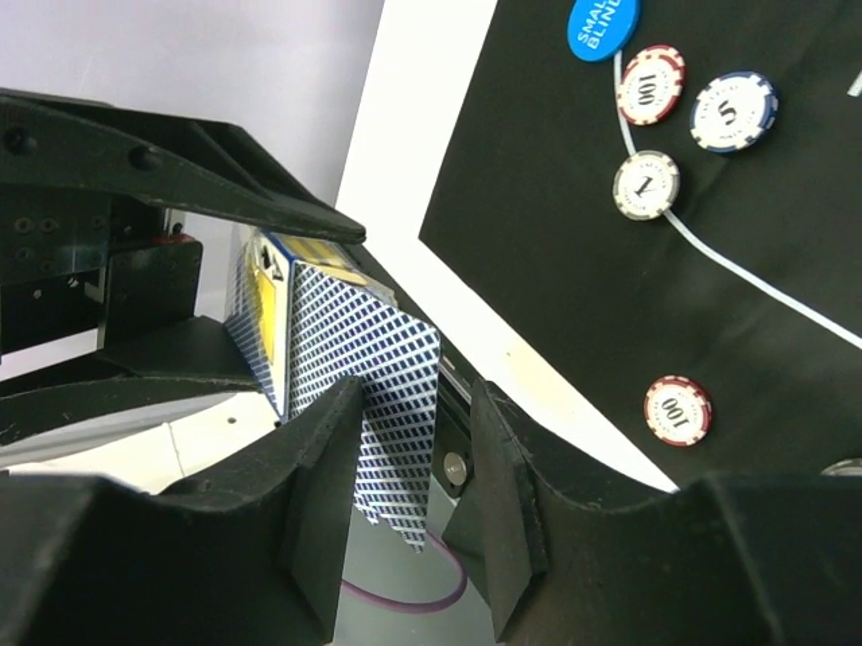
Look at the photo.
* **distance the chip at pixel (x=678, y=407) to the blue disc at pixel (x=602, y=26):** 24.4 cm
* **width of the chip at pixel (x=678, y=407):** 3.9 cm
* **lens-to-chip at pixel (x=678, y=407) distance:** 31.7 cm
